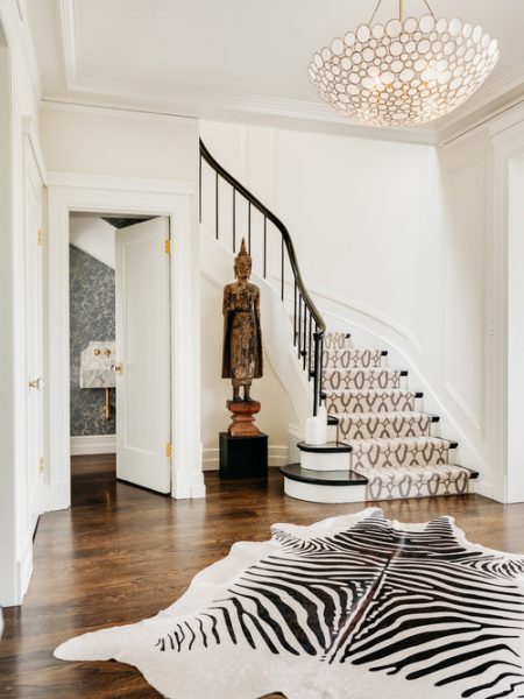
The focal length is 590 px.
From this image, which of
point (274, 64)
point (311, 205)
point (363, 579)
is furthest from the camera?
point (311, 205)

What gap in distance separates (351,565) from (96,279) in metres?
4.39

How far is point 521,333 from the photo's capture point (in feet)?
14.3

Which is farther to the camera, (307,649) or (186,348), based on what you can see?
(186,348)

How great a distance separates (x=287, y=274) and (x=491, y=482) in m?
3.03

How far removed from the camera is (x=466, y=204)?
480cm

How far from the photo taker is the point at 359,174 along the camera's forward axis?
6637 millimetres

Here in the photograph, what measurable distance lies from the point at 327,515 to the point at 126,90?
323cm

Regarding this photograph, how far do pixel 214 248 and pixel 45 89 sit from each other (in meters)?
1.95

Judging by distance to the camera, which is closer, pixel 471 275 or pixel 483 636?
pixel 483 636

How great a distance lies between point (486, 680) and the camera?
1950mm

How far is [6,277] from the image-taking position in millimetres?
2602

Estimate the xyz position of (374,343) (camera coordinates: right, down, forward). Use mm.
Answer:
(1220, -70, 6457)

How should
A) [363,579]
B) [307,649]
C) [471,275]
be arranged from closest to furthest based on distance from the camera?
[307,649]
[363,579]
[471,275]

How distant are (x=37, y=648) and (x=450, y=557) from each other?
80.6 inches

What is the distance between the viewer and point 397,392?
18.1 ft

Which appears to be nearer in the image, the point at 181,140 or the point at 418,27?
the point at 418,27

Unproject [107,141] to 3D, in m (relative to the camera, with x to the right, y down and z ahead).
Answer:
(-1.12, -1.51, 4.33)

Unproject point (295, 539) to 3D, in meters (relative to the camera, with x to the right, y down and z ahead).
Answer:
(0.19, 1.09, 3.40)

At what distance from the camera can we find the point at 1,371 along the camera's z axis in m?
2.59

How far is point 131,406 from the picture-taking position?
16.1ft

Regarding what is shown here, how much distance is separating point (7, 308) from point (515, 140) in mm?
3559

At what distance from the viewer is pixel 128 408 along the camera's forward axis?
492 centimetres
